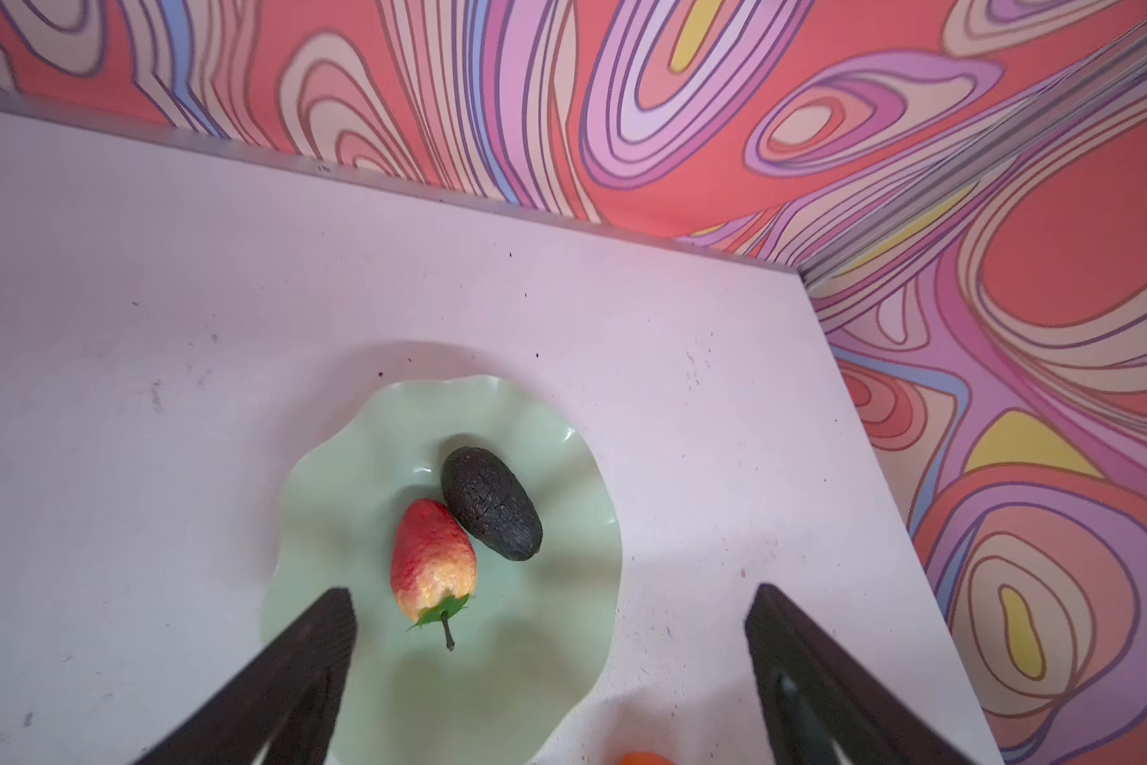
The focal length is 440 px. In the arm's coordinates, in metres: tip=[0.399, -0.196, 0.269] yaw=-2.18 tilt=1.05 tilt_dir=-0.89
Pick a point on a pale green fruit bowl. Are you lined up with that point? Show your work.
Pale green fruit bowl: pixel (473, 704)
Going straight down, the gripper lands at: (377, 633)
Error right in the image ≈ 0.060 m
Error up in the image ≈ -0.036 m
Image right, in the arm's axes = (cos(yaw), sin(yaw)) = (cos(-2.18), sin(-2.18)) = (-0.572, -0.820)
Image up, in the arm's axes = (-sin(yaw), cos(yaw)) = (0.820, -0.572)
Move = error right × image right + error up × image up = 0.060 × (-0.572, -0.820) + (-0.036) × (0.820, -0.572) = (-0.064, -0.029) m
New position = tip + move = (0.399, -0.196) + (-0.064, -0.029) = (0.335, -0.225) m
Length of the move = √((-0.064)² + (-0.029)²) = 0.070 m
Lined up (within 0.02 m)? 0.070 ≥ 0.02, so no
